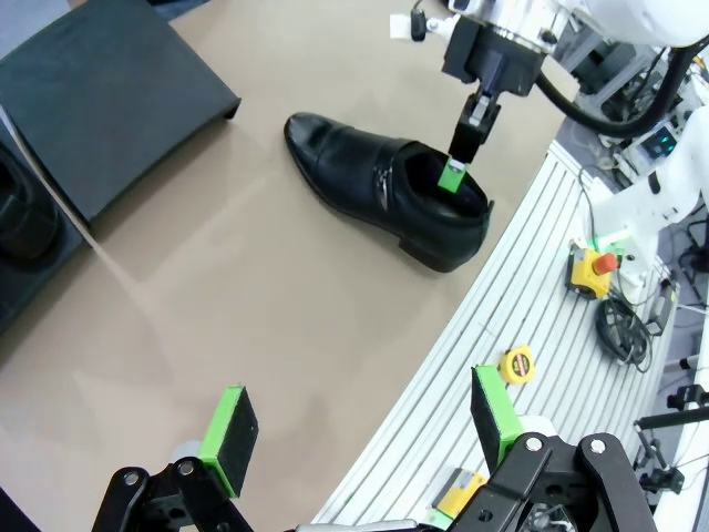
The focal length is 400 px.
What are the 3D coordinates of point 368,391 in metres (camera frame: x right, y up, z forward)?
(0.013, -0.128, 0.418)

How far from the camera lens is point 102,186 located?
33.1cm

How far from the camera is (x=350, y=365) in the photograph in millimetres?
420

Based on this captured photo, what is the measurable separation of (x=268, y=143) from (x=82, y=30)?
0.28m

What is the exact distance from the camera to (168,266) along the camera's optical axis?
0.39 m

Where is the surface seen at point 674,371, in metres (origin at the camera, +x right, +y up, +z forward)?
(1.098, -0.345, 1.051)

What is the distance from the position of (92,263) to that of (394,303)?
1.122 ft

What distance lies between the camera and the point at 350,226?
47.1 centimetres

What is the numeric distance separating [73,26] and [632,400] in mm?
1150

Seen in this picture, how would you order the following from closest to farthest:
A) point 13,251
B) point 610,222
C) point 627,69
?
point 13,251 → point 610,222 → point 627,69

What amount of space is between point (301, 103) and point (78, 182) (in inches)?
12.01

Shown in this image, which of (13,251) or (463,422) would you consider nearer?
(13,251)

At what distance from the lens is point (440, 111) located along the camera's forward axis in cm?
57.8

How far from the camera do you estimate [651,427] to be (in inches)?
19.87

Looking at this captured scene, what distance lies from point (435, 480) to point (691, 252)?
2817 mm

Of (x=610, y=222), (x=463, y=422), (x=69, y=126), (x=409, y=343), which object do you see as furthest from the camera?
(x=610, y=222)

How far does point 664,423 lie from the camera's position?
481mm

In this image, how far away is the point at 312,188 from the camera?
0.46 m

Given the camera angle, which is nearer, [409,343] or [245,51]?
[409,343]

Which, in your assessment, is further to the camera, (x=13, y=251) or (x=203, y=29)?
(x=203, y=29)

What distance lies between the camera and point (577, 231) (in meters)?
0.78

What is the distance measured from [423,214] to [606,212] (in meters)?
0.59

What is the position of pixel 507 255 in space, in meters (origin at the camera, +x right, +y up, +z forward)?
(0.279, 0.030, 0.706)
